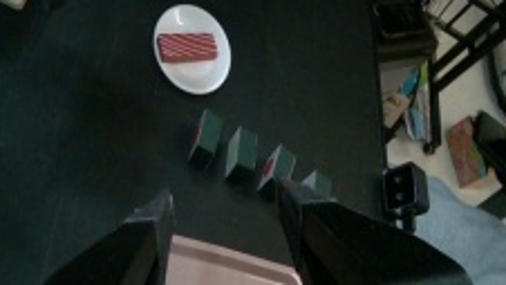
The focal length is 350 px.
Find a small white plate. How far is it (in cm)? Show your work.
Location: (209, 77)
Edges: (166, 75), (219, 22)
Apparent size = sqrt((219 - 166)^2 + (75 - 22)^2) = 75 px
Actual size: about 8.8 cm
Depth = focal length * actual size / apparent size = 350 * 8.8 / 75 = 41.1 cm
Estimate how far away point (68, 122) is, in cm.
35.2
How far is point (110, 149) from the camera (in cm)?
36.3
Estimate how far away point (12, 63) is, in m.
0.35
